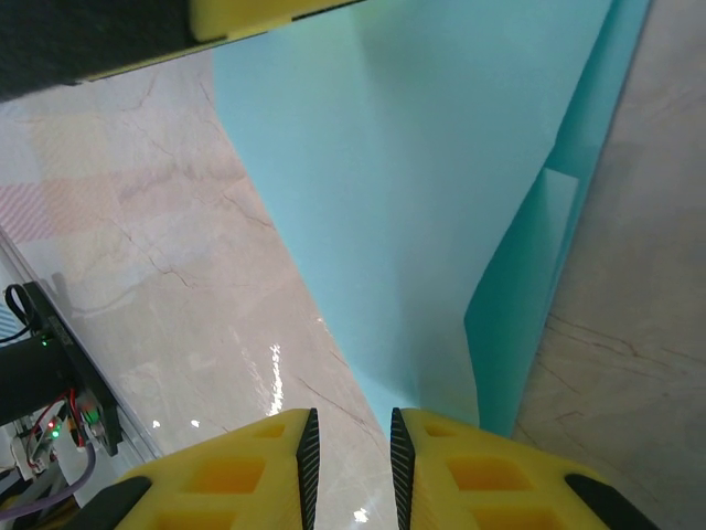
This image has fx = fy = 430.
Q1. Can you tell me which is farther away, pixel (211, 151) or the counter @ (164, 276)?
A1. The counter @ (164, 276)

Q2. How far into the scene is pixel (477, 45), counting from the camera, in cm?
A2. 6.7 cm

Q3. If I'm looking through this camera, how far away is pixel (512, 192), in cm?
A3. 7.0 cm

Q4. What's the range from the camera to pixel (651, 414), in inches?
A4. 2.6 in

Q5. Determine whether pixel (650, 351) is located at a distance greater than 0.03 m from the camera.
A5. Yes

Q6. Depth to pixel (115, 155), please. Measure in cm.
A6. 18.3 cm

